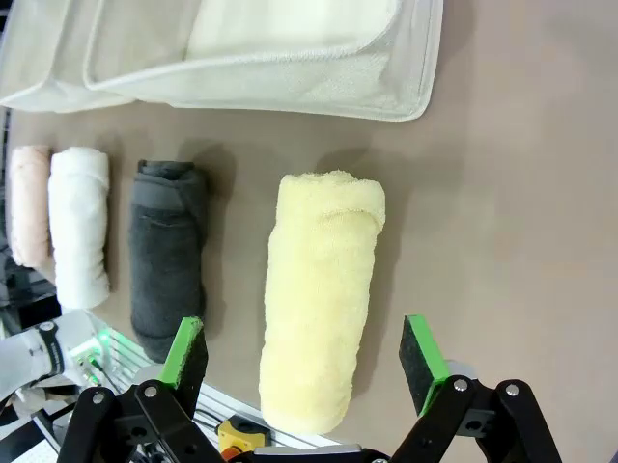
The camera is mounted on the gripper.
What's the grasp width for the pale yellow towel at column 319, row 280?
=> Close to 77 millimetres.
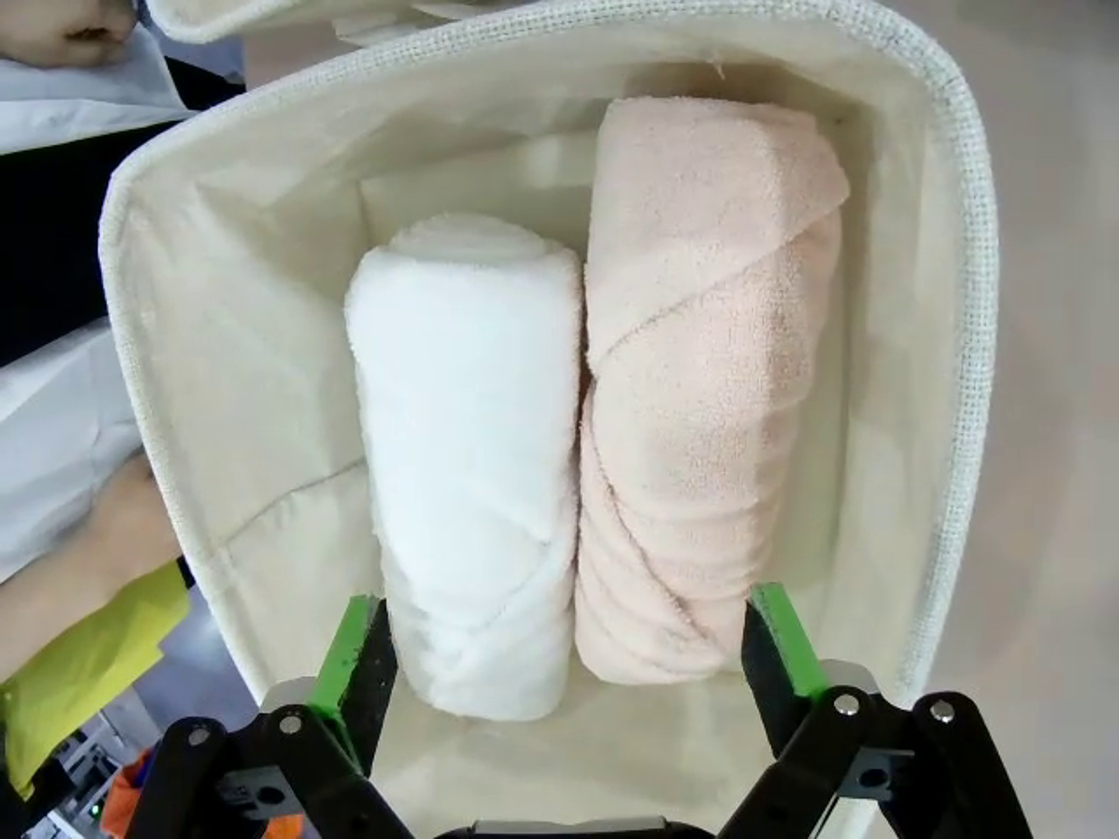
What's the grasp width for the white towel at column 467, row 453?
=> Close to 69 millimetres.
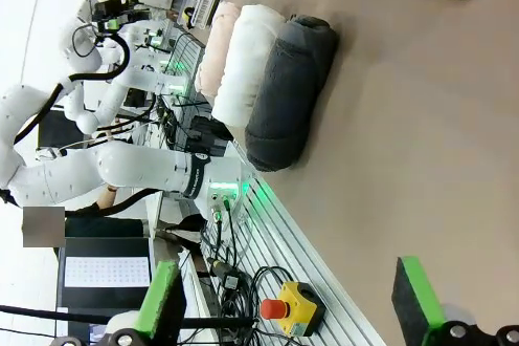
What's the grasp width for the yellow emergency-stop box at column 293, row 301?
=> Close to 98 millimetres.
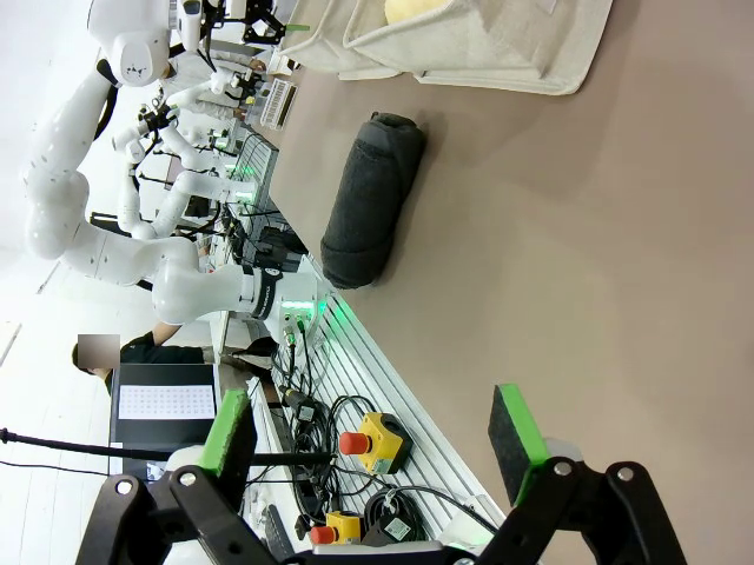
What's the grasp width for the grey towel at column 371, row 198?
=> Close to 77 millimetres.
